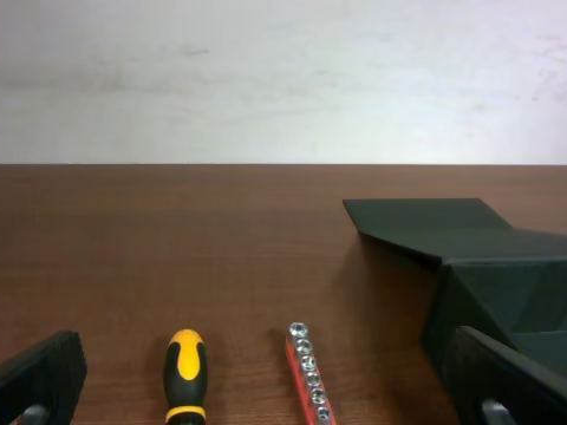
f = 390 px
the yellow-and-black screwdriver separation from fingertips ... 18.3 cm
